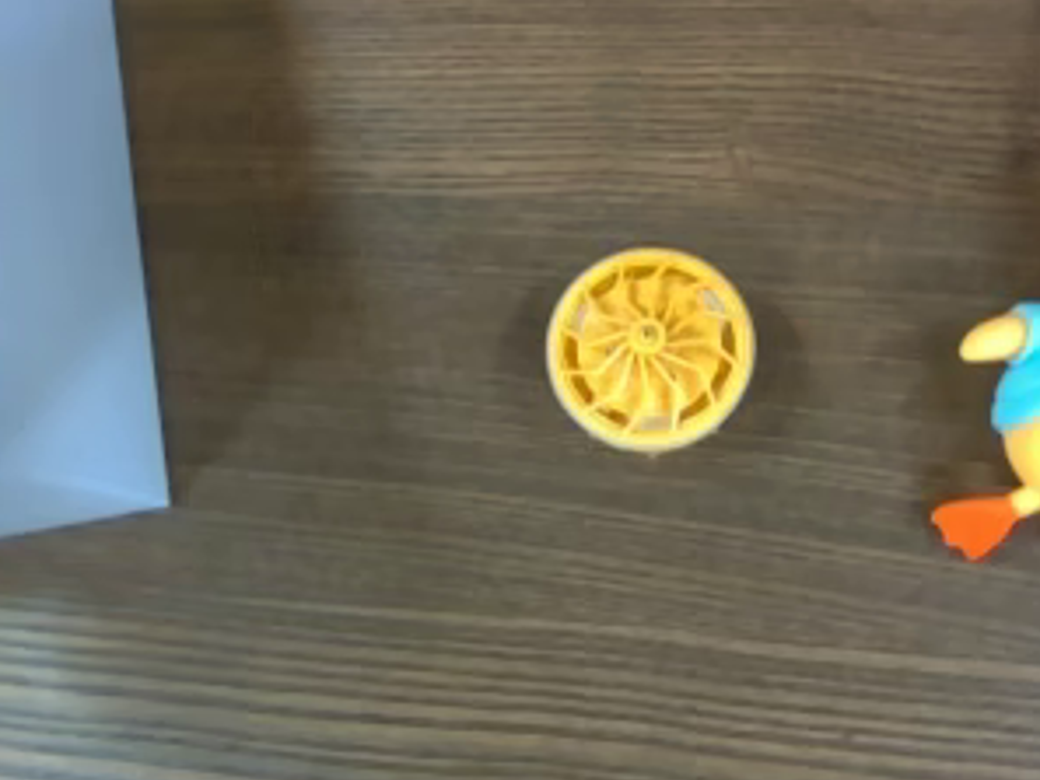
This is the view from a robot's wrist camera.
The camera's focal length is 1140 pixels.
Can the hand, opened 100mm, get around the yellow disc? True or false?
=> true
